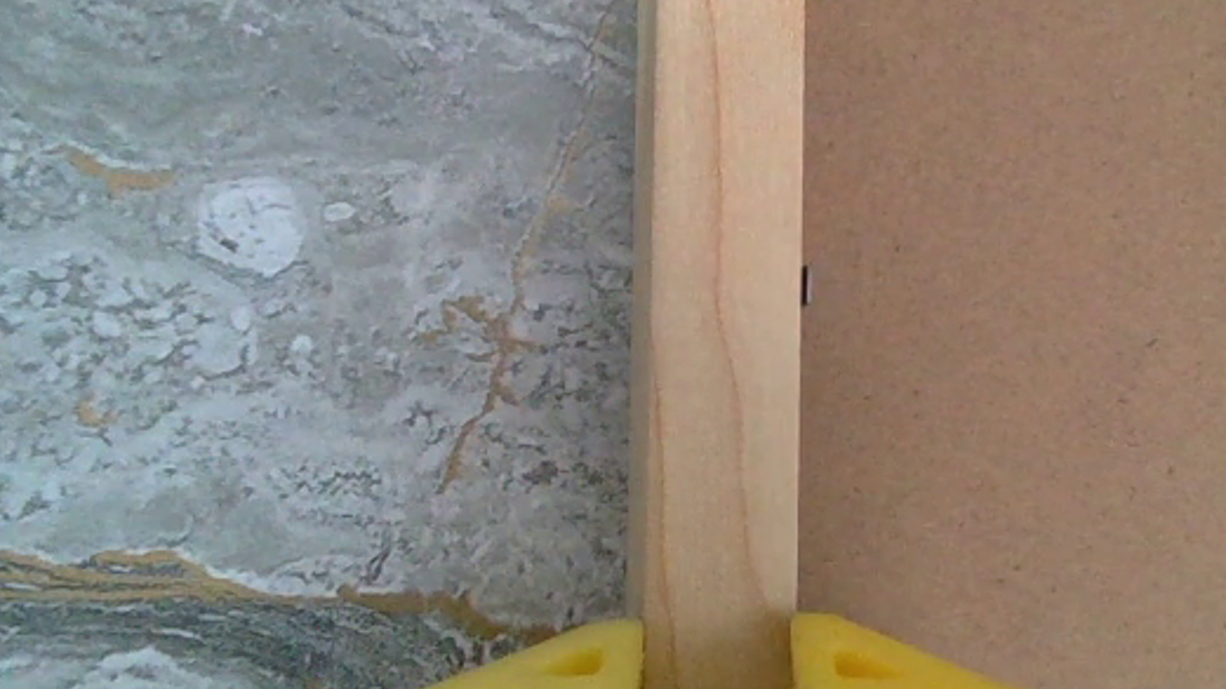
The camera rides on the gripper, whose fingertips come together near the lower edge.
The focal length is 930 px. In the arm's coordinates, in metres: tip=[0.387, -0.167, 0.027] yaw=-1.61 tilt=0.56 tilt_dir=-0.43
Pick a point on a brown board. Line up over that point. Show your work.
Brown board: pixel (1123, 330)
Going straight down, the gripper lands at: (716, 673)
Offset right in the picture ≈ 0.053 m
Offset up in the picture ≈ 0.035 m
Picture right, in the arm's axes = (cos(yaw), sin(yaw)) = (cos(-1.61), sin(-1.61)) = (-0.039, -0.999)
Picture up, in the arm's axes = (-sin(yaw), cos(yaw)) = (0.999, -0.039)
Move = offset right · picture right + offset up · picture up = 0.053 · (-0.039, -0.999) + 0.035 · (0.999, -0.039) = (0.033, -0.054) m
Goal = tip + move = (0.387, -0.167) + (0.033, -0.054) = (0.420, -0.221) m
Length of the move = √(0.033² + (-0.054)²) = 0.063 m
Lined up already (within 0.02 m)? 0.063 ≥ 0.02, so no
